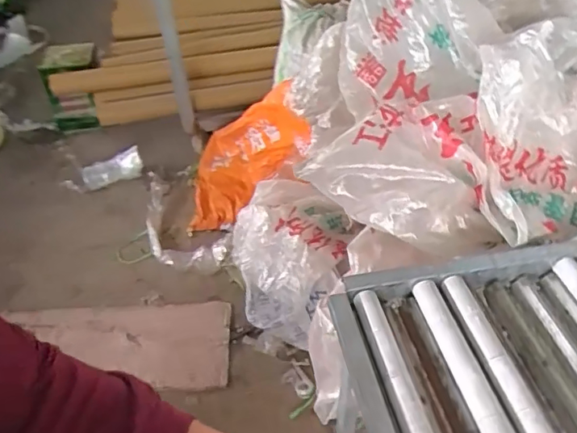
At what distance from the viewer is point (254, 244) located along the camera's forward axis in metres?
1.443

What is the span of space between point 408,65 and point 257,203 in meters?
0.537

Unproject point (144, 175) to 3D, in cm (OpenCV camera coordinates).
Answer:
(-55.8, -15.7, 204.7)

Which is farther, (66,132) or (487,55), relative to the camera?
(66,132)

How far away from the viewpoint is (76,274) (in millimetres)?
1613

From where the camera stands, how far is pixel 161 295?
1.742 m

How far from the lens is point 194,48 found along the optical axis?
6.643 ft

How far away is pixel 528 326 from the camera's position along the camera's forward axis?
849mm

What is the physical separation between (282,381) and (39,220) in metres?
1.126

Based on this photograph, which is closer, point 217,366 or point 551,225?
point 551,225

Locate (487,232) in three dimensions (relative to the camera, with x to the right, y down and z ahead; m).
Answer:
(0.392, 0.031, 1.046)

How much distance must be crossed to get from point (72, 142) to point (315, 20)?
1.147m

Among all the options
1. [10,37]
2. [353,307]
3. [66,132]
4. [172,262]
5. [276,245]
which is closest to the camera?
[353,307]

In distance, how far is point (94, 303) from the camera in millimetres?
1609

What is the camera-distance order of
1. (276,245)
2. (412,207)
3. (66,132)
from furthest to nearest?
(66,132) > (276,245) > (412,207)

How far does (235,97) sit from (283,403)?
1162mm

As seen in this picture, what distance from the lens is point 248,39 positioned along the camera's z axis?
2.260 m

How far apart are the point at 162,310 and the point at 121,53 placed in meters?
0.953

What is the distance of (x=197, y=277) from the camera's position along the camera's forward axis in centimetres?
175.2

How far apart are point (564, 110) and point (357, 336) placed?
0.627 metres

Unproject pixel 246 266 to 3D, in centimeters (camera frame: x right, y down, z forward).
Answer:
(-11.5, 13.6, 145.3)

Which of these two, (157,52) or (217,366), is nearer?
(217,366)

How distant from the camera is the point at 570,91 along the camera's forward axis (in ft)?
3.469
